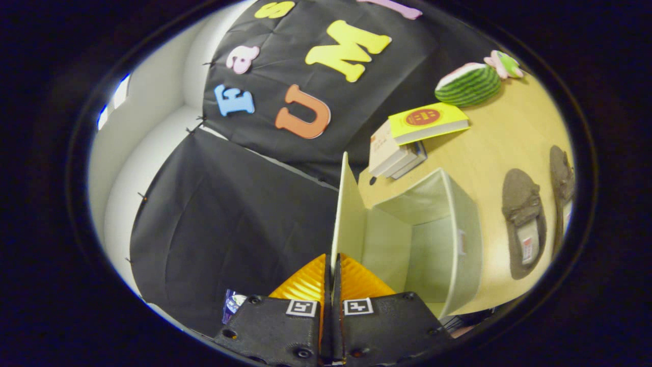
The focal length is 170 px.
Question: Nearer to camera: pixel (x=328, y=73), or pixel (x=397, y=127)? Reply in plain English.
Answer: That's pixel (x=397, y=127).

Question: So how far away from us is pixel (x=290, y=161) in this picture? Reply in plain English.
Answer: 46.6 in.

Question: What is the distance between the camera and pixel (x=227, y=226)? Reply in plain English.
Answer: Its depth is about 34.9 in.

Question: dist pixel (x=328, y=73) to pixel (x=227, y=226)? Reply in plain English.
Answer: ~45.6 in

Question: Compute the depth of pixel (x=370, y=187) in camera coordinates. Reply in plain English.
Answer: Estimated at 33.4 in.

Question: What's the spatial distance between pixel (x=397, y=127) and pixel (x=279, y=236)? Reply in plain English.
Answer: Just about 36.6 in.

Question: the depth at pixel (x=279, y=236)? Reply in plain English.
Answer: Around 38.5 in.

